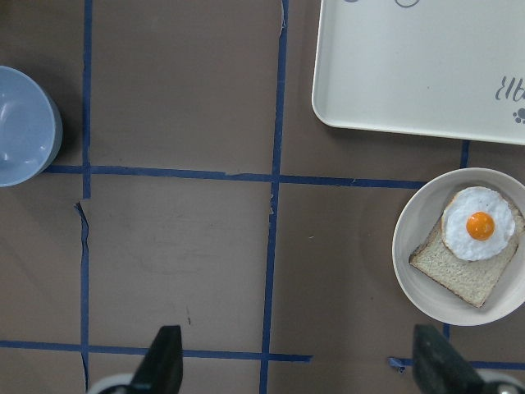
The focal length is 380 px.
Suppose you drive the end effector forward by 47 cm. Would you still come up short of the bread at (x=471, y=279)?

no

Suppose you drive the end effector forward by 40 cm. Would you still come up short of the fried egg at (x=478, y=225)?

no

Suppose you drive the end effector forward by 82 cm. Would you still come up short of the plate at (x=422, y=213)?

no

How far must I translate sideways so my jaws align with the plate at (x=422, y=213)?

Around 18.6 cm right.

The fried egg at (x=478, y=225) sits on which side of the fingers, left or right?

Right!

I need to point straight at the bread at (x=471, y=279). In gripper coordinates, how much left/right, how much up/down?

It's 24.6 cm right and 8.1 cm down.

